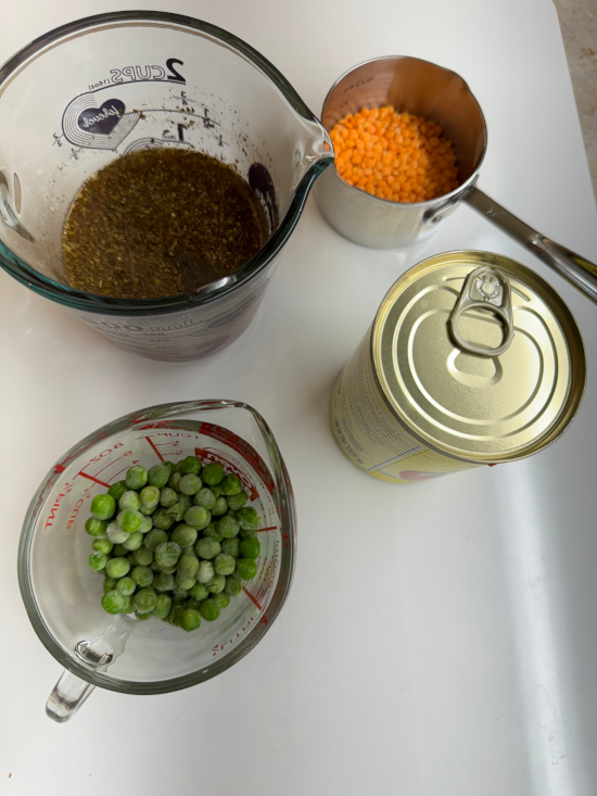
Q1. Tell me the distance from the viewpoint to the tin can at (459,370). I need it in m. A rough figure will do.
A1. 0.24 meters

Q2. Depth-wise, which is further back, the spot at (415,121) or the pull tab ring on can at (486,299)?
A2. The spot at (415,121)

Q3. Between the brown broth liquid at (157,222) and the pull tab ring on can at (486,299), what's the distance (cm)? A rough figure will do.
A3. 15 centimeters

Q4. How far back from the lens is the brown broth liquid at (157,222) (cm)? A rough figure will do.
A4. 29 centimeters

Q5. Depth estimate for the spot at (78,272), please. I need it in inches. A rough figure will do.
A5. 11 inches

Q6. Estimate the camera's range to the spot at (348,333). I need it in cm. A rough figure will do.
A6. 34 centimeters

